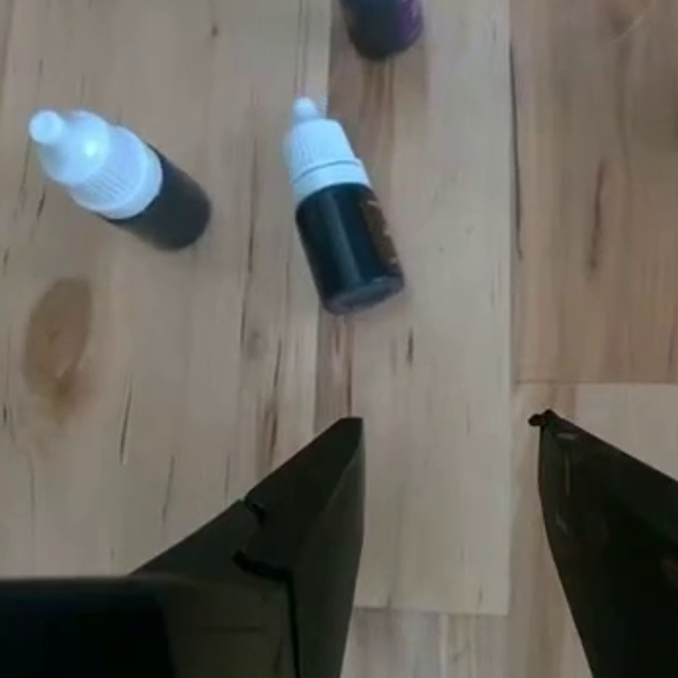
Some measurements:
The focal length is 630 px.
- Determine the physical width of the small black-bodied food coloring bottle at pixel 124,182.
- 0.7 in.
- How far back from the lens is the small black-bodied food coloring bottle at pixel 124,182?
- 4.8 in.
